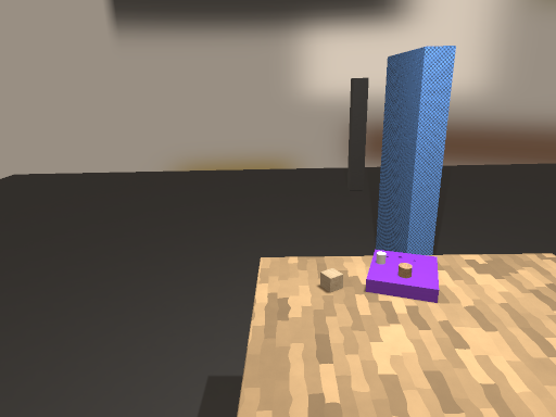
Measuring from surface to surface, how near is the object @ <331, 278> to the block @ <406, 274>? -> Approx. 6.5cm.
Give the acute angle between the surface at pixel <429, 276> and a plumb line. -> Approx. 90°.
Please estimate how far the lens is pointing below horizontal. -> Approx. 18°.
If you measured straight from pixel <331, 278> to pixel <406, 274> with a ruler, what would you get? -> Approx. 21.0cm.
